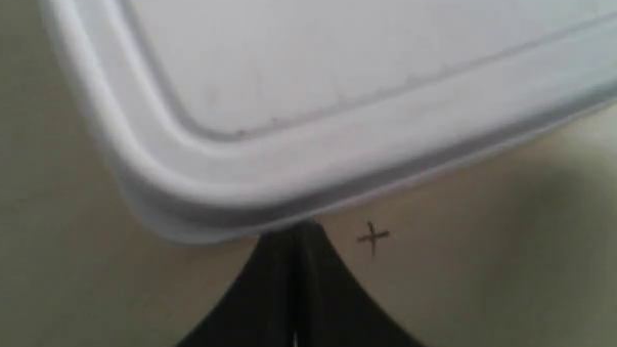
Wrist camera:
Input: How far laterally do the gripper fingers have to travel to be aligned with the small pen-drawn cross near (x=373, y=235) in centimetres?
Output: Right by 2.4 cm.
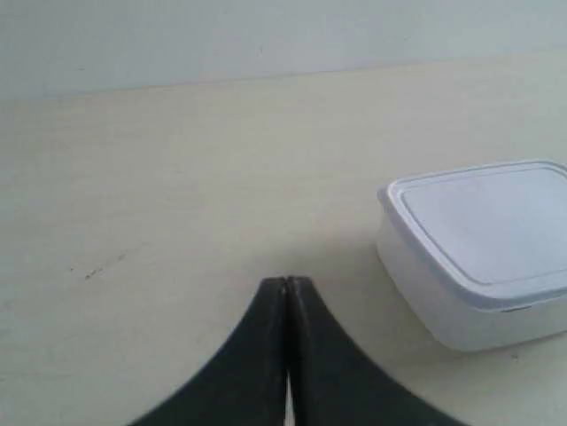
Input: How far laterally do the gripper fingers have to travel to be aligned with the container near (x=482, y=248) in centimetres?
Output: Right by 13.4 cm.
